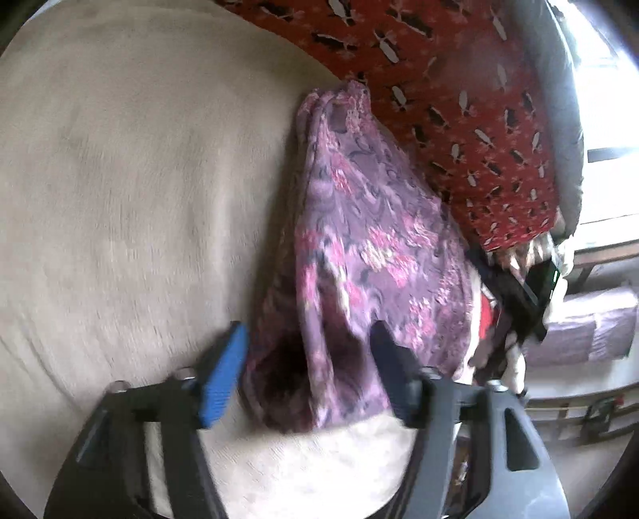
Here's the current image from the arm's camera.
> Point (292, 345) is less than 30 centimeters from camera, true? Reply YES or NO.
YES
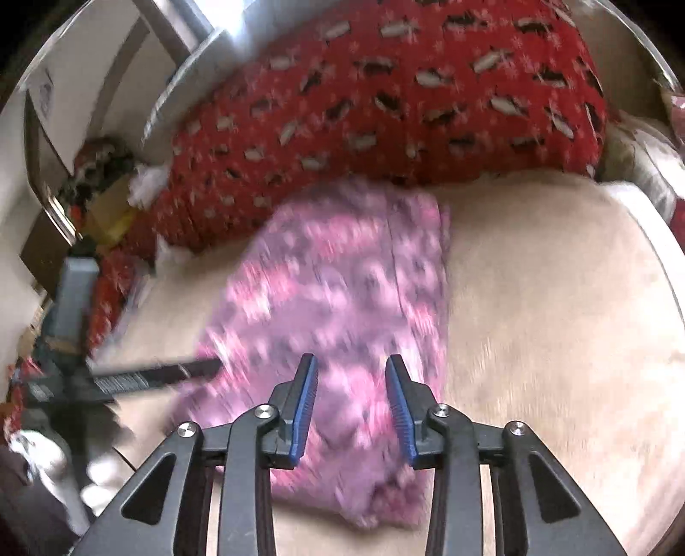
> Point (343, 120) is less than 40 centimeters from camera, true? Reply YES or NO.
YES
